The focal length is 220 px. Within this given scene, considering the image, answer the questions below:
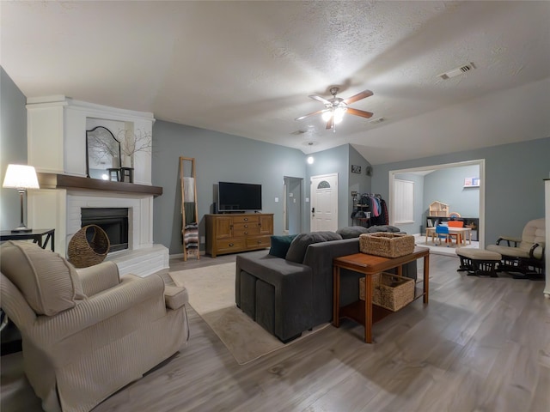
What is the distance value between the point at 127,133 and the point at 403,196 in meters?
7.79

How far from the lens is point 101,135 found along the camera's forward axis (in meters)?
3.67

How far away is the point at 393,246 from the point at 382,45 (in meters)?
2.04

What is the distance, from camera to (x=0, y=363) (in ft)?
5.11

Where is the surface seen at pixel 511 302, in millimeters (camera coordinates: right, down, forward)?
(2726, 1113, 2574)

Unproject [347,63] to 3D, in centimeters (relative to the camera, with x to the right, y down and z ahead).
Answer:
(84, -165, 260)

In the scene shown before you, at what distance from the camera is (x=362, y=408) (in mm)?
1230

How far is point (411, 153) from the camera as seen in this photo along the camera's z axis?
5.50 meters

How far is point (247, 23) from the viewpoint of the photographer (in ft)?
6.67

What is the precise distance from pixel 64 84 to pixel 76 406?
3.57 m

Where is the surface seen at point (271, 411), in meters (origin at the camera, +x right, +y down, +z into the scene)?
(-0.02, 1.12, 1.21)

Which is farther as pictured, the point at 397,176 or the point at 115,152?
the point at 397,176

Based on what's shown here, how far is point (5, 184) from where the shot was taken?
7.38ft

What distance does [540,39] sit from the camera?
2.24m

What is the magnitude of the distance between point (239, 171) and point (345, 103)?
123 inches

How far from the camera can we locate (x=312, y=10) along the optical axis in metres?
1.89

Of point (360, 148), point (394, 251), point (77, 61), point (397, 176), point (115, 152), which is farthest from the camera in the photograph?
point (397, 176)

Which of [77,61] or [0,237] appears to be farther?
[77,61]

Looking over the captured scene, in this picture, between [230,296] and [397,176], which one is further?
[397,176]

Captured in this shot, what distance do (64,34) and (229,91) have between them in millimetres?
1743

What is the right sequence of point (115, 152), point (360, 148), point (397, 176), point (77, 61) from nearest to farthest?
point (77, 61)
point (115, 152)
point (360, 148)
point (397, 176)

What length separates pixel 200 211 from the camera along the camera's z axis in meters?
4.95

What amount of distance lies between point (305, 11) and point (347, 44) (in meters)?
0.61
